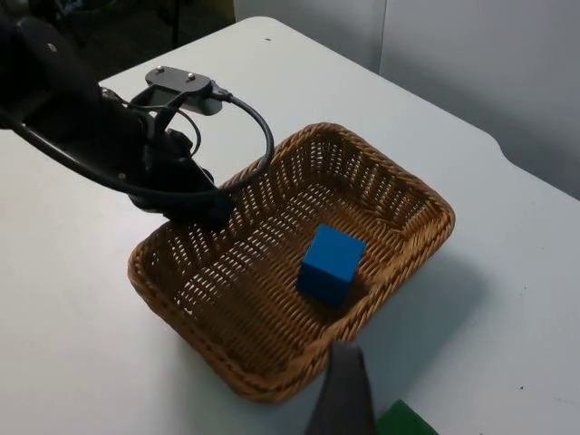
Q1. Work out how far point (504,40) is from the camera's viewpoint. A rough figure will do.
A1. It's 72 centimeters away.

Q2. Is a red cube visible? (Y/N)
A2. N.

Q3. checking depth order, point (546,186) or point (465,110) nearer the camera?
A3. Closer: point (546,186)

Q4. Find the basket. Give the pixel, then the depth in cm.
A4. (398,190), 61 centimeters

Q5. Give the pixel coordinates of a blue cube.
A5. (332,262)

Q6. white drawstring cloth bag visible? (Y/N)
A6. N.

